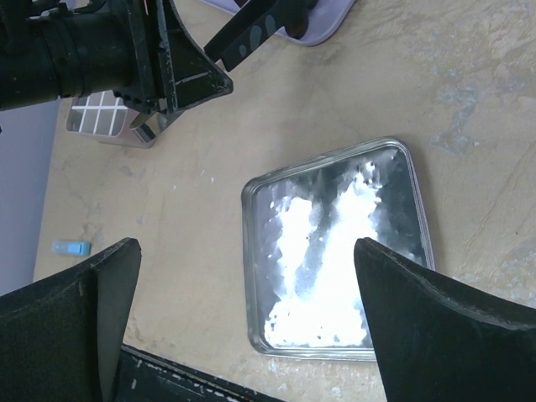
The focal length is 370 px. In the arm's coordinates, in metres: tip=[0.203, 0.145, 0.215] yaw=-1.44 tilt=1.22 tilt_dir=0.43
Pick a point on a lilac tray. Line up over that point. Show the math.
Lilac tray: pixel (328, 20)
Where the gripper would land: (401, 266)
Error right in the picture ≈ -0.048 m
Error up in the picture ≈ 0.262 m
Picture right, in the arm's axes = (cos(yaw), sin(yaw)) = (cos(-1.44), sin(-1.44)) = (0.130, -0.991)
Picture up, in the arm's axes = (-sin(yaw), cos(yaw)) = (0.991, 0.130)
Move = error right × picture right + error up × picture up = -0.048 × (0.130, -0.991) + 0.262 × (0.991, 0.130) = (0.253, 0.082) m
New position = tip + move = (0.203, 0.145) + (0.253, 0.082) = (0.456, 0.227) m
Distance to move = √(0.253² + 0.082²) = 0.266 m
Lined up before the move (within 0.02 m)? 0.266 ≥ 0.02, so no
